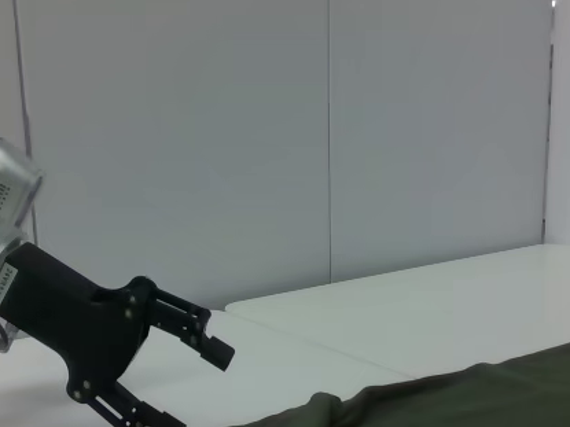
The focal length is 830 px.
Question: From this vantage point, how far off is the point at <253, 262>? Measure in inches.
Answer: 40.1 in

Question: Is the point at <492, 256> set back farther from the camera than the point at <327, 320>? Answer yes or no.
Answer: yes

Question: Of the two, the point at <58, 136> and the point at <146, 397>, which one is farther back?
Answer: the point at <58, 136>

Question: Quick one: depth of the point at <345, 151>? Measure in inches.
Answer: 42.5 in

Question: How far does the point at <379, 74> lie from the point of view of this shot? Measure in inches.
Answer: 43.1 in

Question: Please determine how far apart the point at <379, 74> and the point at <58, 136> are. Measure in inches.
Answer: 17.3 in

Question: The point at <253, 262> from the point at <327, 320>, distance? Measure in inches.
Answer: 6.3 in

